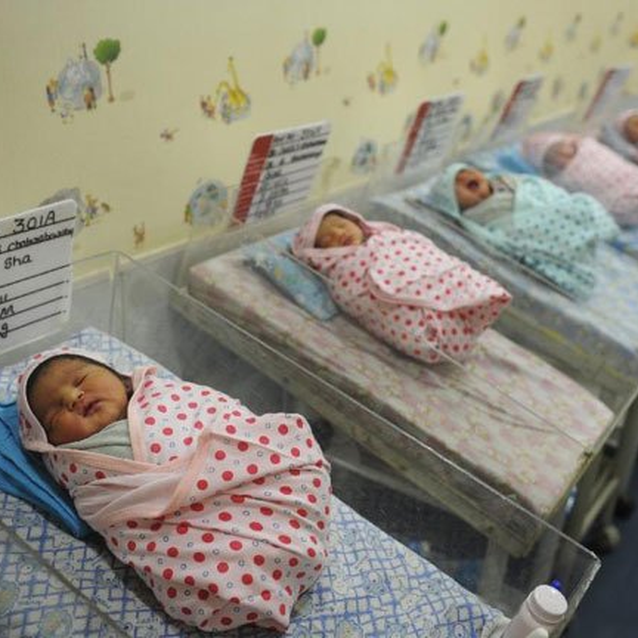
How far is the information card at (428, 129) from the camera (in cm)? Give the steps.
Endpoints: (461, 95), (396, 173)
True size ≈ 31.9 cm
Apparent size = √((461 − 396)² + (173 − 95)²) = 102 px
Focal length ≈ 750 px
Distance from the camera = focal length × true size ÷ apparent size = 750 × 31.9 ÷ 102 = 234.6 cm
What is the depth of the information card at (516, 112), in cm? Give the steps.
Endpoints: (530, 76), (498, 140)
True size ≈ 27.7 cm
Apparent size = √((530 − 498)² + (140 − 76)²) = 72 px
Distance from the camera = focal length × true size ÷ apparent size = 750 × 27.7 ÷ 72 = 288.5 cm
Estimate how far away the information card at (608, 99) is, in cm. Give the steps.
Endpoints: (619, 66), (590, 125)
True size ≈ 30.1 cm
Apparent size = √((619 − 590)² + (125 − 66)²) = 66 px
Distance from the camera = focal length × true size ÷ apparent size = 750 × 30.1 ÷ 66 = 342.0 cm
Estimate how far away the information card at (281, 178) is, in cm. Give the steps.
Endpoints: (328, 123), (235, 223)
True size ≈ 33.5 cm
Apparent size = √((328 − 235)² + (223 − 123)²) = 137 px
Distance from the camera = focal length × true size ÷ apparent size = 750 × 33.5 ÷ 137 = 183.4 cm
